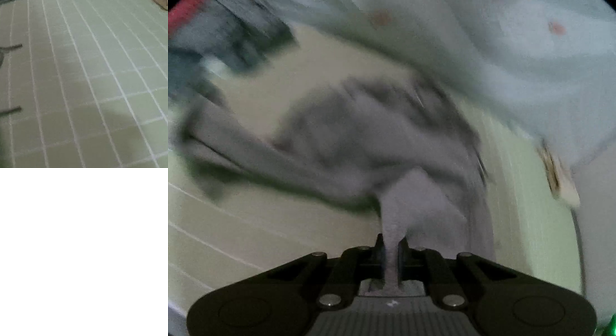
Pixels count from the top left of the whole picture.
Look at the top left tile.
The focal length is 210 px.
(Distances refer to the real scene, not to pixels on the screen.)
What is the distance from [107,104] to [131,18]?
0.248m

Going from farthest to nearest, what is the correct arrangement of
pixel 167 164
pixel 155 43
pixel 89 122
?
pixel 155 43 > pixel 89 122 > pixel 167 164

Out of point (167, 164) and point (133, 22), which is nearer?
point (167, 164)

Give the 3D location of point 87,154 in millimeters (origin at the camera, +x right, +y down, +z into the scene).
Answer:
(3, 75, 210)

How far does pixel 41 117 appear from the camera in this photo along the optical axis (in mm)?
250

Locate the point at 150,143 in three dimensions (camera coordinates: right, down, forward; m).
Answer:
(0.073, 0.065, 0.215)

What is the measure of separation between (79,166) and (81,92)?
10.4 centimetres

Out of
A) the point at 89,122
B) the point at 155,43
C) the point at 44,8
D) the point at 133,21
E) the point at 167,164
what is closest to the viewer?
the point at 167,164

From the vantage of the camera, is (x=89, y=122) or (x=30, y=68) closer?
(x=89, y=122)

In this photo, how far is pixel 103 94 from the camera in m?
0.272

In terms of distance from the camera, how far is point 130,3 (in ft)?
1.620

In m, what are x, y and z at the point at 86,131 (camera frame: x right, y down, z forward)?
(0.003, 0.054, 0.231)

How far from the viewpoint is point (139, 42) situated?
1.172 feet

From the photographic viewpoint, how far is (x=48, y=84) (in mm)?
290

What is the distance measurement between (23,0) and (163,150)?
20.94 inches

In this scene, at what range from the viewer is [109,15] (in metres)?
0.438

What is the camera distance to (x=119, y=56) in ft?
1.077

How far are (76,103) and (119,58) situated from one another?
109 mm

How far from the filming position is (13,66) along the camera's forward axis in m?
0.327

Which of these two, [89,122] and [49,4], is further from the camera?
[49,4]

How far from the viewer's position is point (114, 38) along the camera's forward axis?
1.209ft

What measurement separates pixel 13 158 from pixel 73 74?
14.5 cm

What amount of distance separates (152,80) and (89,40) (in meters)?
0.139
